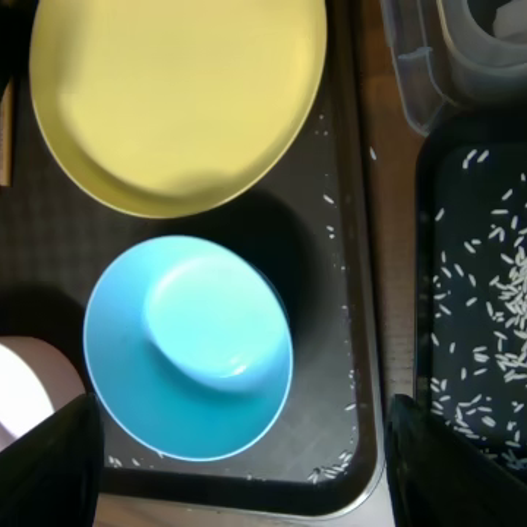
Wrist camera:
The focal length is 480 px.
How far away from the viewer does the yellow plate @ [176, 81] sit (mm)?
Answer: The camera sees the yellow plate @ [176, 81] at a depth of 279 mm.
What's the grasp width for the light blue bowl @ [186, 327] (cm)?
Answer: Measured across, the light blue bowl @ [186, 327] comes to 12.0 cm.
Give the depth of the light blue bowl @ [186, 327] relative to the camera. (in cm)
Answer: The range from the camera to the light blue bowl @ [186, 327] is 29.4 cm.
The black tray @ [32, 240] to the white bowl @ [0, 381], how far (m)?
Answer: The distance of the black tray @ [32, 240] from the white bowl @ [0, 381] is about 0.106 m.
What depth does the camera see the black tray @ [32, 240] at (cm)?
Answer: Seen from the camera, the black tray @ [32, 240] lies at a depth of 33.0 cm.
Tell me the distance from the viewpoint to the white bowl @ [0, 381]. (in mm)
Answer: The white bowl @ [0, 381] lies at roughly 342 mm from the camera.
